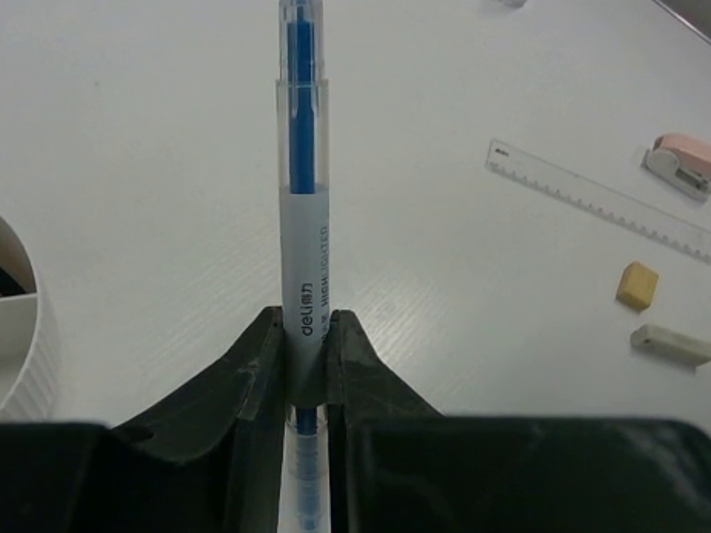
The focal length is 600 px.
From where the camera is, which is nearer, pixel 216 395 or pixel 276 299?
pixel 216 395

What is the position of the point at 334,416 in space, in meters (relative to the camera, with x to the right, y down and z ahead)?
(-0.003, 0.021, 0.083)

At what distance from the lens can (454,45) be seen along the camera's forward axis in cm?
55.5

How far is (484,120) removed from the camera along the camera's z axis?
20.34 inches

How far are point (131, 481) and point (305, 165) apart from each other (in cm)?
8.0

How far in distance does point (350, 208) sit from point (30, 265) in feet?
0.736

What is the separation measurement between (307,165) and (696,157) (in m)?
0.505

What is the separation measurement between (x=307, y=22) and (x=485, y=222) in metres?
0.371

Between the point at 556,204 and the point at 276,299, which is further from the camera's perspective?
the point at 556,204

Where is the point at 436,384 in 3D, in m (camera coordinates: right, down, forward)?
(0.051, 0.075, 0.389)

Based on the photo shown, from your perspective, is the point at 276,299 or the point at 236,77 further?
the point at 236,77

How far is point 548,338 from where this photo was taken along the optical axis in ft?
1.406

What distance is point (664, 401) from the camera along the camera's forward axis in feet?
1.406

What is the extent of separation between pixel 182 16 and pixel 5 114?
0.166 meters

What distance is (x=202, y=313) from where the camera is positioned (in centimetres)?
36.9

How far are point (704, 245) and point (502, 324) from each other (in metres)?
0.219

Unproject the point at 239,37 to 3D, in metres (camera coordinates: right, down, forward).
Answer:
(-0.096, -0.189, 0.489)

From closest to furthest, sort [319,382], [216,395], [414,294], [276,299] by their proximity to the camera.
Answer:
[216,395] → [319,382] → [276,299] → [414,294]

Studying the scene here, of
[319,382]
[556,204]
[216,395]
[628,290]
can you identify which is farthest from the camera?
[556,204]

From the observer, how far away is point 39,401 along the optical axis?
0.270 meters

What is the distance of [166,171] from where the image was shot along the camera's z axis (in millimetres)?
410

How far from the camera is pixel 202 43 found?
1.560 feet

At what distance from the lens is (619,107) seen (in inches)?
22.62
